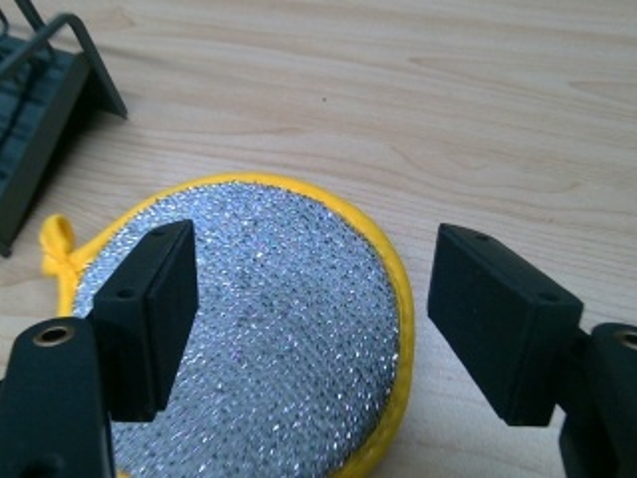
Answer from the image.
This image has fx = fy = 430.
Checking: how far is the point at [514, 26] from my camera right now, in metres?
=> Around 0.241 meters.
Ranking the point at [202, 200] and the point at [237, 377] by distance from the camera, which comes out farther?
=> Probably the point at [202, 200].
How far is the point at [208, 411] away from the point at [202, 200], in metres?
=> About 0.074 meters, straight-line.
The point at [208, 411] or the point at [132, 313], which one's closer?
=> That's the point at [132, 313].
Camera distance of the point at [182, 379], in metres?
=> I'd estimate 0.128 meters.
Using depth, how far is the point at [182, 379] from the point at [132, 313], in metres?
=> Roughly 0.071 meters in a straight line.
